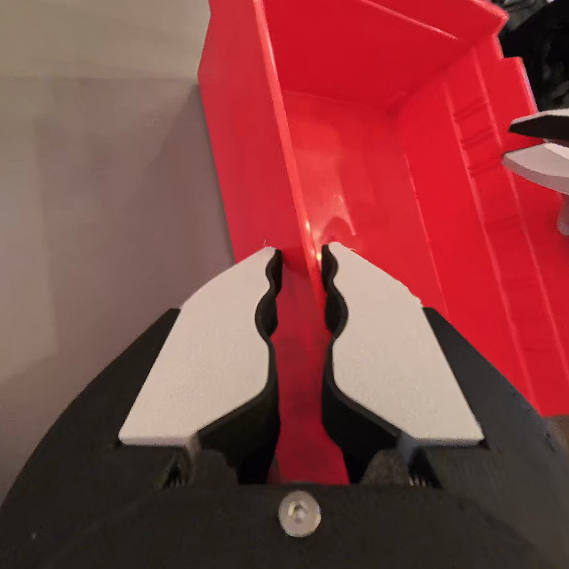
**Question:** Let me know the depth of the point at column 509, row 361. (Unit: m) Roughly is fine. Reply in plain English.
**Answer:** I'd say 0.25m.

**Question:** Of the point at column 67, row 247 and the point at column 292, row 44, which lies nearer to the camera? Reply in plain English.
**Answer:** The point at column 67, row 247, I think.

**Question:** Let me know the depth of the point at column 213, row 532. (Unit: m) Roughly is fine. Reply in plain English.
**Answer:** Its depth is about 0.05m.

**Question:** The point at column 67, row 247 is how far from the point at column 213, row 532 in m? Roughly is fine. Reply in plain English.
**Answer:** It comes to 0.17m.

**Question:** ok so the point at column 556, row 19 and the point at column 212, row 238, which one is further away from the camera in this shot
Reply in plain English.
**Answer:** The point at column 556, row 19 is more distant.

